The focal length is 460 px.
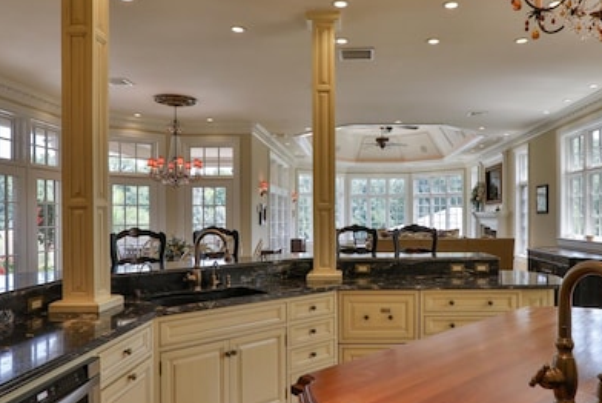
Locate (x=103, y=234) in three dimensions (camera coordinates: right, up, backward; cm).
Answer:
(-107, -18, -268)

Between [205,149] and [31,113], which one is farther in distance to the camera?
[205,149]

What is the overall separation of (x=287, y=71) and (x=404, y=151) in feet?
29.3

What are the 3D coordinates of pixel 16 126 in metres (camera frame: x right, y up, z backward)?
(-3.61, 0.95, -6.44)

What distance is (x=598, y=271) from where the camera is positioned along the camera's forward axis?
96 cm

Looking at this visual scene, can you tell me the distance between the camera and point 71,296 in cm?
258

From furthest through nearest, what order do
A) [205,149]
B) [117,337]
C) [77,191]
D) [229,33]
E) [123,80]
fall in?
[205,149], [123,80], [229,33], [77,191], [117,337]

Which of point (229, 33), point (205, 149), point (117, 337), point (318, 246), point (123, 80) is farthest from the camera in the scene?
point (205, 149)

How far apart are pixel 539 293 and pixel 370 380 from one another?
8.48 feet

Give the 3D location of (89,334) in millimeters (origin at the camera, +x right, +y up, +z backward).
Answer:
(-905, -580, -2119)

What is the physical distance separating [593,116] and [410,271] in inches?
164

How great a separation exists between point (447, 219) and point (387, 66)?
906cm

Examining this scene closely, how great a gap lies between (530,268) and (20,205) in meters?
7.34

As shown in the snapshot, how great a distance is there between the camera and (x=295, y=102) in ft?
22.2

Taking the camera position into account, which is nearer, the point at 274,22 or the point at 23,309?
the point at 23,309

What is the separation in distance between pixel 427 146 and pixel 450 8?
32.7 feet

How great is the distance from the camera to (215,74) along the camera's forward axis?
18.2 feet

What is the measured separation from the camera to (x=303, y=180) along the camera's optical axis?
1420 cm

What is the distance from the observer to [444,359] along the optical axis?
4.54 ft

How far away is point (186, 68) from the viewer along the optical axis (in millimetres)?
5355

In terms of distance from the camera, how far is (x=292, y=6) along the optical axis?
368 centimetres

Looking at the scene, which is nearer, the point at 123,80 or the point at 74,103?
the point at 74,103

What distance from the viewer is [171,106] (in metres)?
7.17
